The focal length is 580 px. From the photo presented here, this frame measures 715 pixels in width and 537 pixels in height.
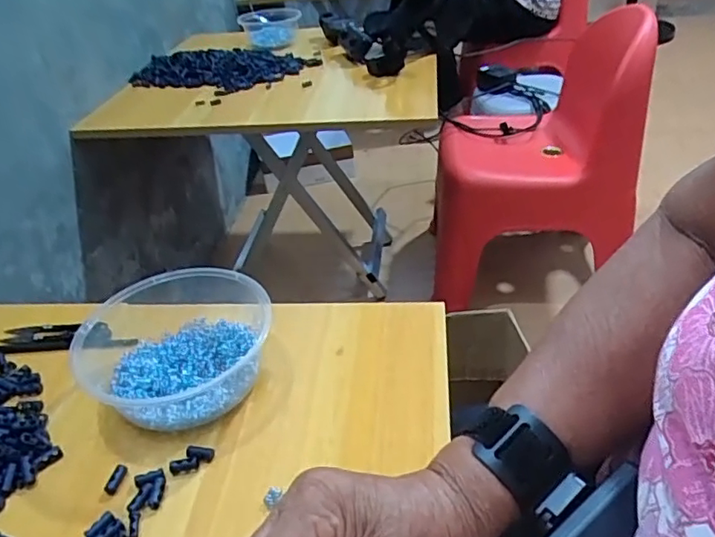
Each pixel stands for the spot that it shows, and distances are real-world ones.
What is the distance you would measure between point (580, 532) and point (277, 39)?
1.139 m

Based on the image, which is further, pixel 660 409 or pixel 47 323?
pixel 47 323

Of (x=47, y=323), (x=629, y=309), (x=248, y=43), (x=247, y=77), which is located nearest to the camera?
(x=629, y=309)

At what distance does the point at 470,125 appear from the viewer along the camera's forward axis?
1288 mm

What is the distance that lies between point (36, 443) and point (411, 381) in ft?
0.894

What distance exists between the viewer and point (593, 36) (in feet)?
3.598

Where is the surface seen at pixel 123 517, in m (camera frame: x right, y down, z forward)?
(-0.147, 0.156, 0.362)

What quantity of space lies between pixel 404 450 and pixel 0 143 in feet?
2.369

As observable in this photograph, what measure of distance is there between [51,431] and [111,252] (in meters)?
0.644

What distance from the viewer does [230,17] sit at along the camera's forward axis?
154.5 cm

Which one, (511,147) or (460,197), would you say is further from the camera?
(511,147)

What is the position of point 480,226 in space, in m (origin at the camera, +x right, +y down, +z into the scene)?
(0.243, -0.083, 1.136)

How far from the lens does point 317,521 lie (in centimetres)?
24.6

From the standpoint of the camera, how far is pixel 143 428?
1.347 ft

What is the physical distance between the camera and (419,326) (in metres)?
0.493

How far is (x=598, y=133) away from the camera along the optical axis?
1.045 metres

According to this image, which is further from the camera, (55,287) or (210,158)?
(210,158)

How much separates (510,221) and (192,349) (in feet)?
2.657

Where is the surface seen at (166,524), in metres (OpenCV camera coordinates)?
(-0.119, 0.160, 0.360)

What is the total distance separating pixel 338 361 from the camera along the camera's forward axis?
0.465 m

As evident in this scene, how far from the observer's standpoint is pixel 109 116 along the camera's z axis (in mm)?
912

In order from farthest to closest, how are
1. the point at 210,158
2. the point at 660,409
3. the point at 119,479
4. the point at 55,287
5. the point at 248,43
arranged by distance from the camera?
the point at 210,158, the point at 248,43, the point at 55,287, the point at 119,479, the point at 660,409

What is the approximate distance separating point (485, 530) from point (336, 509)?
0.242 ft
